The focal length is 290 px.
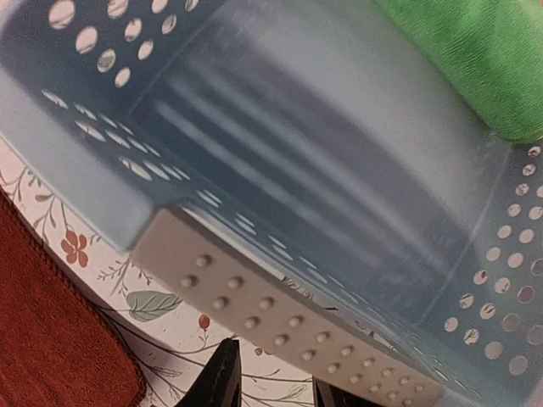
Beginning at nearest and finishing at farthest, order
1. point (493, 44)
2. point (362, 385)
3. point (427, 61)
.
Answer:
point (362, 385), point (493, 44), point (427, 61)

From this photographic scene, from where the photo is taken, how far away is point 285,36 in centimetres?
12.9

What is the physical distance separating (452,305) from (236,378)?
0.391 feet

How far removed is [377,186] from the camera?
13.8 centimetres

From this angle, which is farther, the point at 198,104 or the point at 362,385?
the point at 198,104

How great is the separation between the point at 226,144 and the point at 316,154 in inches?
1.67

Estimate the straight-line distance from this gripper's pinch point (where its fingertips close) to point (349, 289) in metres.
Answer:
0.057

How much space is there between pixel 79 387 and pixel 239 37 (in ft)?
0.709

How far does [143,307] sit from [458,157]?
18.9cm

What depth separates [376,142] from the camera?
0.137 m

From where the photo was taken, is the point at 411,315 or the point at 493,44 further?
the point at 411,315

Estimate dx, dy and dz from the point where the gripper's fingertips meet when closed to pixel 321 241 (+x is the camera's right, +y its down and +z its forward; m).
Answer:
(0.022, -0.034, 0.042)

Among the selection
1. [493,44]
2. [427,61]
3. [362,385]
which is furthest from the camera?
[427,61]

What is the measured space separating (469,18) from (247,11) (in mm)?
108

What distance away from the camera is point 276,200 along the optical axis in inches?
5.20

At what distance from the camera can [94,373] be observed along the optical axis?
0.402 ft

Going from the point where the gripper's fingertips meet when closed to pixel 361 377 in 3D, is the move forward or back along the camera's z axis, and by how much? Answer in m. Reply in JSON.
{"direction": "back", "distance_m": 0.042}

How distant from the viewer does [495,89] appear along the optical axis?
0.103 m

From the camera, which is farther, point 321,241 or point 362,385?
point 321,241

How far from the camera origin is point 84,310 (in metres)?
0.121

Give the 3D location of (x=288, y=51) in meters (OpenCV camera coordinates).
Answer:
(0.008, -0.074, 0.130)

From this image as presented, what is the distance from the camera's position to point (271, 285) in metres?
0.047

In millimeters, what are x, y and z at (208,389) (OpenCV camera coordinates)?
(-16, 48, 62)

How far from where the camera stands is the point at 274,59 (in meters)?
0.129

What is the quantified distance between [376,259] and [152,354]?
127mm

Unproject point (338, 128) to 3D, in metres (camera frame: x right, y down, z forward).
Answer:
(0.032, -0.035, 0.134)

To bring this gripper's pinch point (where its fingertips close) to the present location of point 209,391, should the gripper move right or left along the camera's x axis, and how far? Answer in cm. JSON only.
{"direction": "left", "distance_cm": 1.7}
